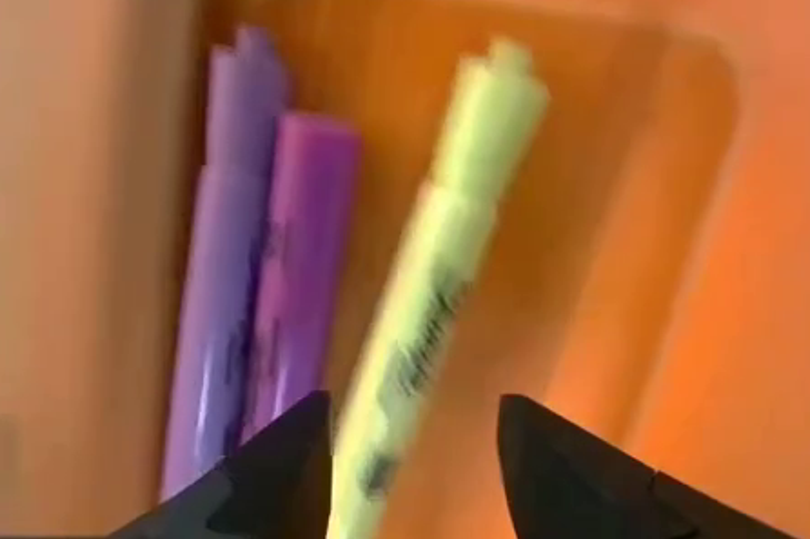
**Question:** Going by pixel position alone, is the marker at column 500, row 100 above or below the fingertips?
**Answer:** above

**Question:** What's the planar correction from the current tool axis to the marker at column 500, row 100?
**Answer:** 1.4 centimeters right, 5.7 centimeters up

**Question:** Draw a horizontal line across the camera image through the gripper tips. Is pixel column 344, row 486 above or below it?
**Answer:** below

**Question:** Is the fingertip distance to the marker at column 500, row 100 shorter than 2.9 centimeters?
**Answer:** no

